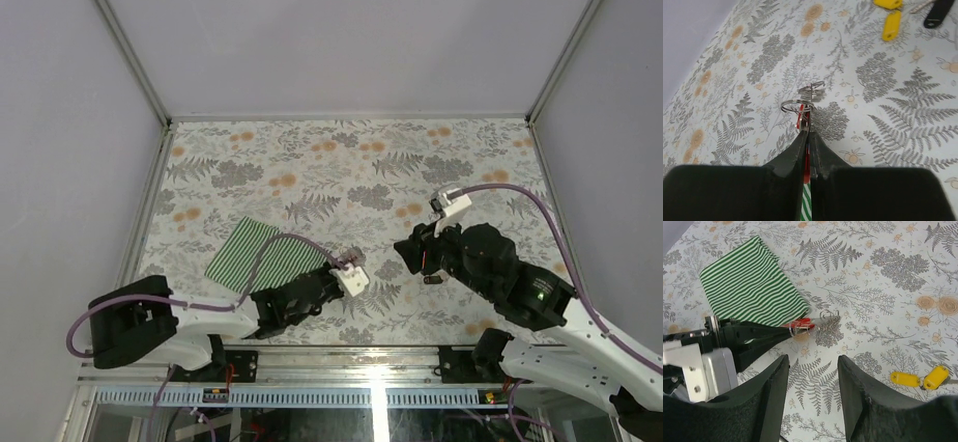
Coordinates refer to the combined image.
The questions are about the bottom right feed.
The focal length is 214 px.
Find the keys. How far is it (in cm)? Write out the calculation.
Position in the image: (905, 378)
Opposite edges: (895, 383), (948, 376)
Size in the image = sqrt((948 - 895)**2 + (383 - 376)**2) = 53 px
Real size ~ 8.6 cm
Distance from the camera = focal length * real size / size in the image = 214 * 8.6 / 53 = 34.7 cm
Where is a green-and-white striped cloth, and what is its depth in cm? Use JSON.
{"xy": [747, 287], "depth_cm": 49.9}
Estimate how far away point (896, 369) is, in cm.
37.8
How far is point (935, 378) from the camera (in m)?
0.35
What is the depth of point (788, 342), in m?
0.44
